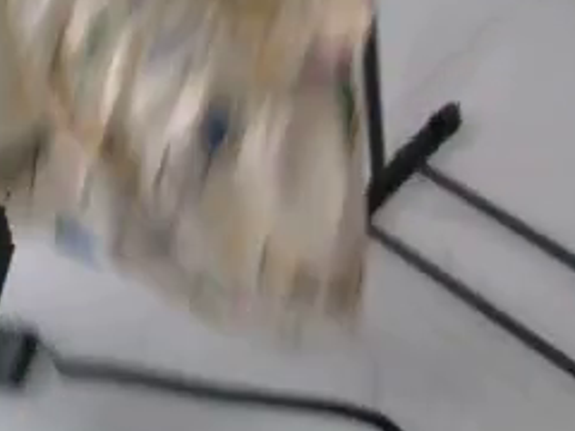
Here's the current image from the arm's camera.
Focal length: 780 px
The camera sees the spot at column 458, row 422 at a depth of 1.077 m.
The spot at column 451, row 393 sits 1.099 m from the camera.
From the lens, the spot at column 379, row 290 is about 1.195 m away.
The distance between the camera and the spot at column 209, row 410 comes out to 1.124 m.
